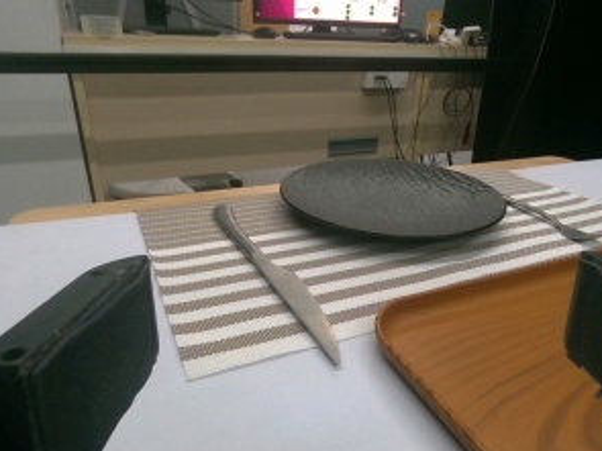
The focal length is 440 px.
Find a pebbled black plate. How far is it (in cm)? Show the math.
Location: (382, 198)
Edges: (284, 198), (500, 198)
Size in pixels = 500 - 284 = 216 px
Physical size ≈ 20.0 cm
Depth = focal length × physical size / size in pixels = 440 × 20.0 / 216 = 40.7 cm
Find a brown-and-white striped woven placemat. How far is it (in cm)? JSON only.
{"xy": [233, 325], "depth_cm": 25.9}
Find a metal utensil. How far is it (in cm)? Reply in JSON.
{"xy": [574, 233], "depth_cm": 39.7}
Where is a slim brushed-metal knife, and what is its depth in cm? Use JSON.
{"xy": [282, 280], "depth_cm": 29.9}
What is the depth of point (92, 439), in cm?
6.8
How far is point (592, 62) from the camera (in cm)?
139.0
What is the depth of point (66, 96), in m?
1.193
